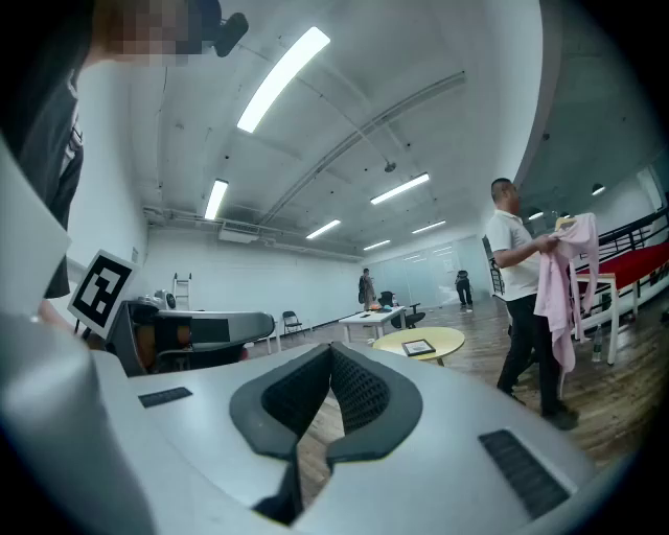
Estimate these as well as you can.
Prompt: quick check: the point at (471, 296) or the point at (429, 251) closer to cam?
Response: The point at (471, 296).

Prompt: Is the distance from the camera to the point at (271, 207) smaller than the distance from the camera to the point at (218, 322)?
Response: No.

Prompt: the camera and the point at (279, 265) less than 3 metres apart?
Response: No.

